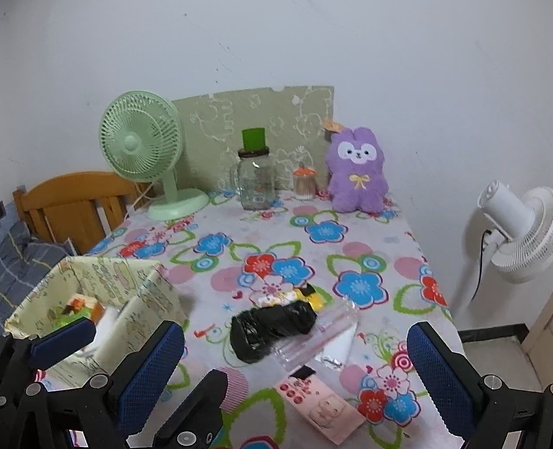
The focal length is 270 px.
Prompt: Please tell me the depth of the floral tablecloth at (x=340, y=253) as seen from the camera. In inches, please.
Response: 17.7

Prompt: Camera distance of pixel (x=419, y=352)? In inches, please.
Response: 3.5

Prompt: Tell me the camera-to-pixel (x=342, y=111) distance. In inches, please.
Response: 24.8

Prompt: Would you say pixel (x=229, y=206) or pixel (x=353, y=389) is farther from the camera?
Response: pixel (x=229, y=206)

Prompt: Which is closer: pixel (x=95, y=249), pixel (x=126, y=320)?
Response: pixel (x=126, y=320)

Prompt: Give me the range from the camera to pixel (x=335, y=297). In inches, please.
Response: 14.0

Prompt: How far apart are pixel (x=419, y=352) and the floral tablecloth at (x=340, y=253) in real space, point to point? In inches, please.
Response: 14.3

